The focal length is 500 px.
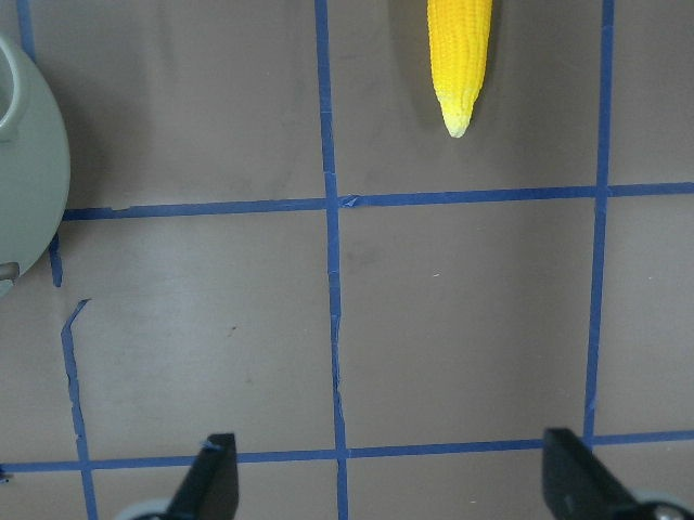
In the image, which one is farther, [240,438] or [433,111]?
[240,438]

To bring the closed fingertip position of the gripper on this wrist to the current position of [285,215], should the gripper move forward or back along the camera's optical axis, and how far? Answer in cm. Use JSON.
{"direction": "forward", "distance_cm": 27.9}

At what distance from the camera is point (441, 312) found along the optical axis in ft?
1.508

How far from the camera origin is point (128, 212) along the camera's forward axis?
43.6cm

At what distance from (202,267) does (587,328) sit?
35.6 cm

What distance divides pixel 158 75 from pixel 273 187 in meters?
0.131

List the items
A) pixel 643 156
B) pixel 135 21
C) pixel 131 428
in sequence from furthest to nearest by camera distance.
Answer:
pixel 131 428 > pixel 643 156 > pixel 135 21

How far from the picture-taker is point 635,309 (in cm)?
46.3

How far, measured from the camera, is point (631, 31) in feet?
1.367

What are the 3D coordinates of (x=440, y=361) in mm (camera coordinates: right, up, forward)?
(86, -93, 468)

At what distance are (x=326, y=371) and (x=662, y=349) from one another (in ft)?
1.034

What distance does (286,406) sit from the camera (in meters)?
0.473

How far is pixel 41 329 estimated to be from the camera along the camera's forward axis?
17.85 inches

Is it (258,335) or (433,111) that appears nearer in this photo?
(433,111)

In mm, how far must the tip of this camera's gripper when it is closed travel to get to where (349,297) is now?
296

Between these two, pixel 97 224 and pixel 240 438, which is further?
pixel 240 438

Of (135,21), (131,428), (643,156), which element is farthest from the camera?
(131,428)

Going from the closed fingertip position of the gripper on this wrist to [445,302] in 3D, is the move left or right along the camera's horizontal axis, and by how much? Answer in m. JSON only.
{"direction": "right", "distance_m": 0.076}

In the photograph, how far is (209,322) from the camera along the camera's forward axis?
1.497 feet

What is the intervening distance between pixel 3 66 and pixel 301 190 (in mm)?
227

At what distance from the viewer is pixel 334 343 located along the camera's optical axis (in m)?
0.463

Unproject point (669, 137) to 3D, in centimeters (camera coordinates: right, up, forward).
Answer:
(27.8, 10.8, 43.4)

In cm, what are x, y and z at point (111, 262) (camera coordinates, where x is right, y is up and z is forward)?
(-20.9, -0.1, 44.4)

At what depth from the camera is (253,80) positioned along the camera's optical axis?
0.418 metres

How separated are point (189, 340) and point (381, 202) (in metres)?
0.214

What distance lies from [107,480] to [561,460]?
480 mm

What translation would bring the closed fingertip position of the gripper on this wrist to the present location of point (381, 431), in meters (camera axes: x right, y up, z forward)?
(0.019, -0.104, 0.320)
